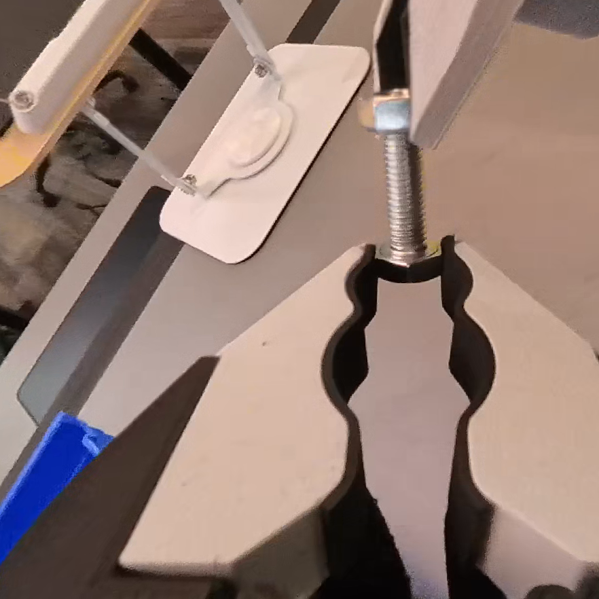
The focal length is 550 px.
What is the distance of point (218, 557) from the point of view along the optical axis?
0.07m

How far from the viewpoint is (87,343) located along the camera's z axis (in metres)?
0.58

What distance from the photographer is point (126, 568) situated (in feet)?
0.22

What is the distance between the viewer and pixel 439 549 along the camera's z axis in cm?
26.9

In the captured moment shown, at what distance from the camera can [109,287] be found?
1.966 ft

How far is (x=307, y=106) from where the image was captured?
0.51m

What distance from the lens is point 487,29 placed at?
92mm
